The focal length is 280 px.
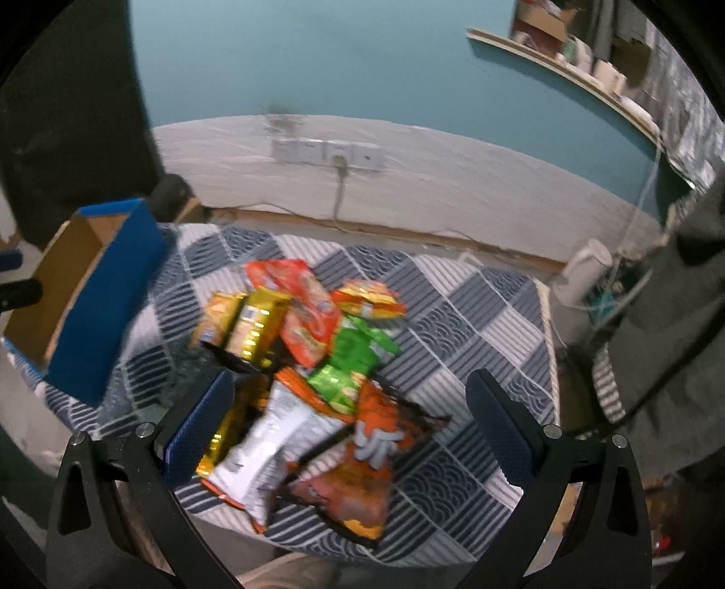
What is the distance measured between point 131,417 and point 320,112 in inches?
31.42

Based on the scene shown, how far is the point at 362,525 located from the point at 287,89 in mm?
889

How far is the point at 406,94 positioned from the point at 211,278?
636mm

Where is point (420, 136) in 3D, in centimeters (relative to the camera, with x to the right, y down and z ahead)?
(19.2, -43.4, 66.9)

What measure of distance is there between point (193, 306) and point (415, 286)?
316mm

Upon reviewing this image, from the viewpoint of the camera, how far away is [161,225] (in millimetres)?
435

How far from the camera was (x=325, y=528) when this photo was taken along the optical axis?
0.198m

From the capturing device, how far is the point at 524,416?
2.76 inches

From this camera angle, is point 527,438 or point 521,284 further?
point 521,284

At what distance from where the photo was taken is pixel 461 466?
255mm

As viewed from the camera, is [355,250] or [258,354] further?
[355,250]

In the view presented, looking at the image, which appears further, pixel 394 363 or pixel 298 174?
pixel 298 174

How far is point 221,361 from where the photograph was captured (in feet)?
0.799

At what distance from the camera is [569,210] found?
2.342 ft

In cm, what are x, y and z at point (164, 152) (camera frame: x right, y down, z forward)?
(-70.9, -53.4, 78.9)

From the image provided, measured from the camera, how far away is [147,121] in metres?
0.661

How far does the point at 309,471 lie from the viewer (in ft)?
0.696
